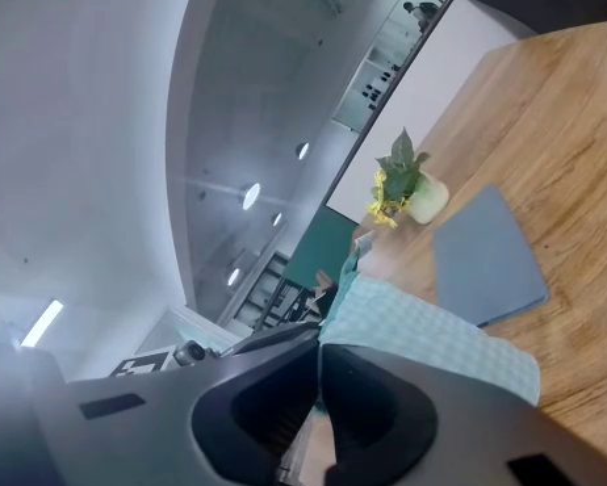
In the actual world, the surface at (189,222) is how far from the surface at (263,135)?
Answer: Roughly 235.0 centimeters in a straight line.
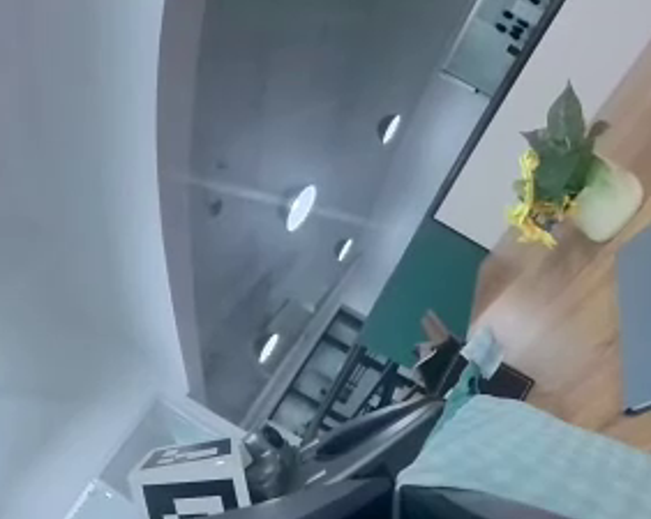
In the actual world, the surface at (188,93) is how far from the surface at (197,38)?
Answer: Roughly 24.4 centimeters in a straight line.
